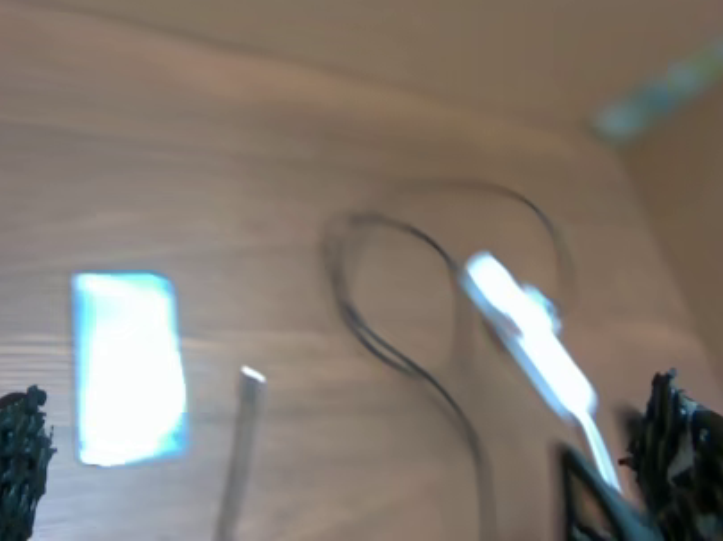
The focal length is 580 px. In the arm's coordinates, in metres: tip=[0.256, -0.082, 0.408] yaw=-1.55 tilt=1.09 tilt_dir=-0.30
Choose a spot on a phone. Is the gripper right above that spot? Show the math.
Phone: pixel (129, 354)
Going straight down, the gripper lands at: (20, 532)
Error right in the picture: about 0.052 m
Error up in the picture: about 0.137 m
Picture right, in the arm's axes = (cos(yaw), sin(yaw)) = (cos(-1.55), sin(-1.55)) = (0.021, -1.000)
Picture up, in the arm's axes = (-sin(yaw), cos(yaw)) = (1.000, 0.021)
Move = error right * picture right + error up * picture up = 0.052 * (0.021, -1.000) + 0.137 * (1.000, 0.021) = (0.138, -0.049) m
New position = tip + move = (0.256, -0.082) + (0.138, -0.049) = (0.394, -0.131) m
Length of the move = sqrt(0.138^2 + (-0.049)^2) = 0.146 m
Lined up (within 0.02 m)? 0.146 >= 0.02, so no
